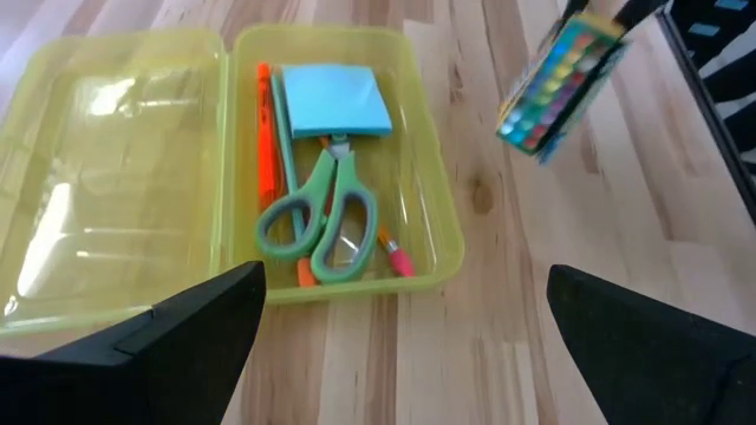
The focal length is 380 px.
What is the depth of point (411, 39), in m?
0.376
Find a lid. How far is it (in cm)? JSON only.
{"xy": [111, 135], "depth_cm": 27.3}
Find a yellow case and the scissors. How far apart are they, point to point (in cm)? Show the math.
Yellow case: pixel (130, 213), depth: about 24.8 cm
Scissors: pixel (308, 198), depth: about 25.2 cm
Gap across the image: about 11.7 cm
Depth gap = 25.2 - 24.8 = 0.4 cm
Distance = sqrt(gap across the image^2 + depth gap^2) = sqrt(11.7^2 + 0.4^2) = 11.7 cm
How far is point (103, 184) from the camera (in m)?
0.254
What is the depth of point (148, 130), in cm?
27.9
